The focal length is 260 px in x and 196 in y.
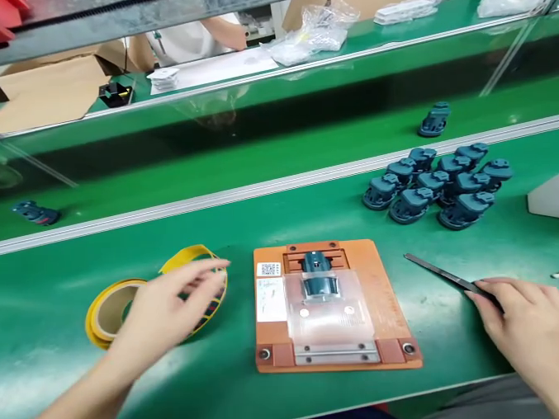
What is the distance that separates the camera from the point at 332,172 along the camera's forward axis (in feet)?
1.59

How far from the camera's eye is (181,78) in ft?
2.90

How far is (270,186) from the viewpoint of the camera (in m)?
0.47

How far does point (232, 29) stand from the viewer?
893 mm

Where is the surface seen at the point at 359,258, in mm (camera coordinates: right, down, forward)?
(113, 92, 387)

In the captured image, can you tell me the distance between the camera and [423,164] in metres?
0.44

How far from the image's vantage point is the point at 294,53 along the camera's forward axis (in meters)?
0.85

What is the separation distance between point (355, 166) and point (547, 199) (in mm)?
274

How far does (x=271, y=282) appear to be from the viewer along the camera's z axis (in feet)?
1.28

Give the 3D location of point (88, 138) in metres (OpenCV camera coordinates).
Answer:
(-0.729, -0.361, 0.930)

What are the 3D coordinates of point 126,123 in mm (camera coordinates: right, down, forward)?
(-574, -427, 918)

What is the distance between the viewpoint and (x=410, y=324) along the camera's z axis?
351 mm

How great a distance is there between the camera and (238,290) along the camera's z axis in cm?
39.7
